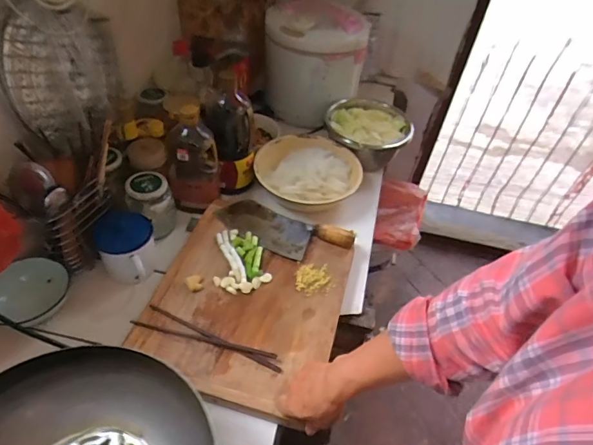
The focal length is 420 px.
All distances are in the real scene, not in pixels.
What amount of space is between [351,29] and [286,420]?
944 millimetres

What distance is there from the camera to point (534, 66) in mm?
1725

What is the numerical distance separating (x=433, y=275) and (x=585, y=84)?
3.143 feet

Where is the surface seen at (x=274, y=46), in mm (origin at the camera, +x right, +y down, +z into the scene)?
(-58, -470, 1123)

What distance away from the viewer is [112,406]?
0.513 m

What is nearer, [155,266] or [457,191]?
[155,266]

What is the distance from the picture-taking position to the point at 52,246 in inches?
28.88

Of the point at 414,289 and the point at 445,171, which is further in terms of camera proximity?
the point at 445,171

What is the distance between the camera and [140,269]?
728mm

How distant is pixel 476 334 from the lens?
36.9cm

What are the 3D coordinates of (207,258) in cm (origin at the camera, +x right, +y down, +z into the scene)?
(-16.5, 6.7, 78.2)

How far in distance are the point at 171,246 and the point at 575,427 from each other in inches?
29.20

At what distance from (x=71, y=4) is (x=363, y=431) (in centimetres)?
132.2

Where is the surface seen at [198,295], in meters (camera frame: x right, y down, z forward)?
(-0.168, 0.125, 0.723)

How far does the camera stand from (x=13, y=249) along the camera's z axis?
23.37 inches

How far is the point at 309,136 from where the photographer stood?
3.459 feet

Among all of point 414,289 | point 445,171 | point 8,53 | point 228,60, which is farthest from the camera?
point 445,171

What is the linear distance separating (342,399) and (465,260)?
5.373 ft

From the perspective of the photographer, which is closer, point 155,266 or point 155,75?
point 155,266

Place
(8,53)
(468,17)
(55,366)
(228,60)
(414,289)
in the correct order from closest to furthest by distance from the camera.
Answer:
(55,366)
(8,53)
(228,60)
(468,17)
(414,289)

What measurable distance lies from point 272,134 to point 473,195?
137.5cm

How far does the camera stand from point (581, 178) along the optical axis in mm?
1945

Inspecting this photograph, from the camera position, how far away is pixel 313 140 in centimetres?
103.2
